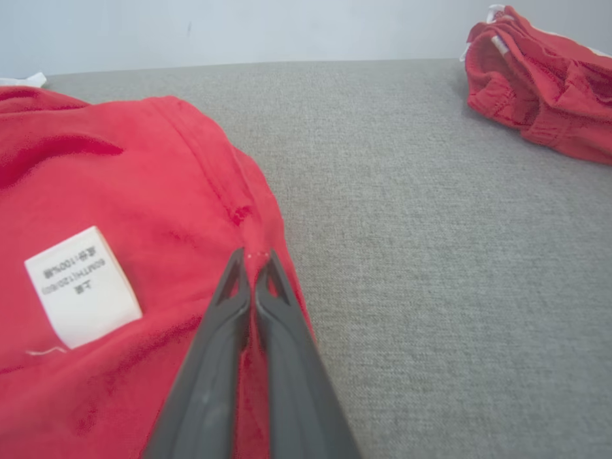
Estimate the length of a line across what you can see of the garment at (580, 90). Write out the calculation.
Physical size ≈ 6.2 cm
Edge pixels: (560, 152), (594, 51)
Apparent size = √((594 - 560)² + (152 - 51)²) = 107 px
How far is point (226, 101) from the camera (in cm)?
25.8
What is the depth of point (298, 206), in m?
0.170
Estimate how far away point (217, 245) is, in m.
0.139
